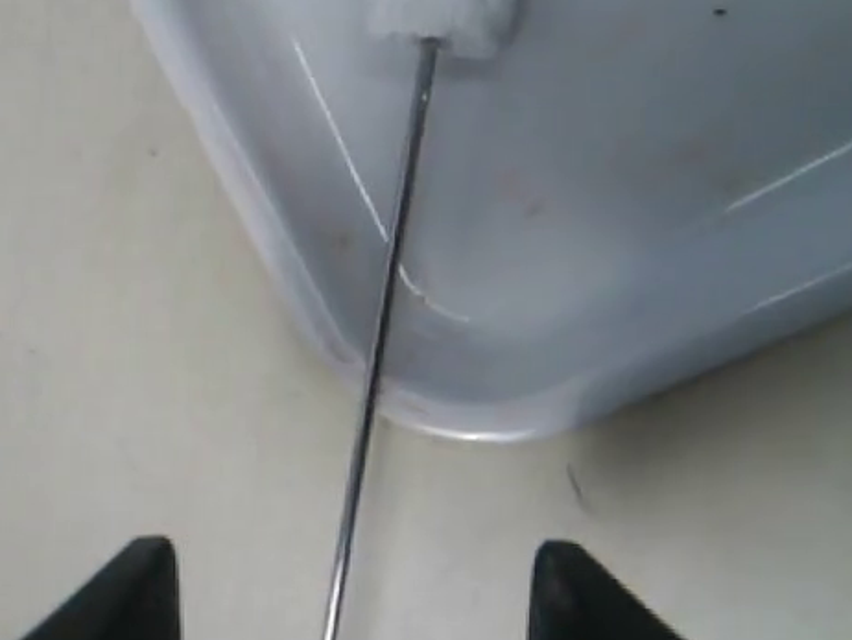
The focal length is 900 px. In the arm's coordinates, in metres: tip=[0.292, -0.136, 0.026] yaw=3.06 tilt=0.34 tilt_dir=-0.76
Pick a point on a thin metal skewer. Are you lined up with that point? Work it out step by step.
Thin metal skewer: pixel (417, 117)
Spot straight below the gripper: (414, 518)
Error right in the picture: about 0.001 m
Error up in the picture: about 0.066 m
Picture right, in the arm's axes = (cos(yaw), sin(yaw)) = (cos(3.06), sin(3.06)) = (-0.997, 0.082)
Picture up, in the arm's axes = (-sin(yaw), cos(yaw)) = (-0.082, -0.997)
Move = error right * picture right + error up * picture up = 0.001 * (-0.997, 0.082) + 0.066 * (-0.082, -0.997) = (-0.006, -0.066) m
New position = tip + move = (0.292, -0.136) + (-0.006, -0.066) = (0.286, -0.202) m
Distance to move = sqrt((-0.006)^2 + (-0.066)^2) = 0.066 m
Lined up (within 0.02 m)? 0.066 >= 0.02, so no
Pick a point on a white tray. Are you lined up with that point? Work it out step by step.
White tray: pixel (692, 166)
Spot straight below the gripper: (414, 518)
Error right in the picture: about 0.041 m
Error up in the picture: about 0.058 m
Picture right, in the arm's axes = (cos(yaw), sin(yaw)) = (cos(3.06), sin(3.06)) = (-0.997, 0.082)
Picture up, in the arm's axes = (-sin(yaw), cos(yaw)) = (-0.082, -0.997)
Move = error right * picture right + error up * picture up = 0.041 * (-0.997, 0.082) + 0.058 * (-0.082, -0.997) = (-0.046, -0.054) m
New position = tip + move = (0.292, -0.136) + (-0.046, -0.054) = (0.246, -0.190) m
Distance to move = sqrt((-0.046)^2 + (-0.054)^2) = 0.071 m
Lined up (within 0.02 m)? 0.071 >= 0.02, so no
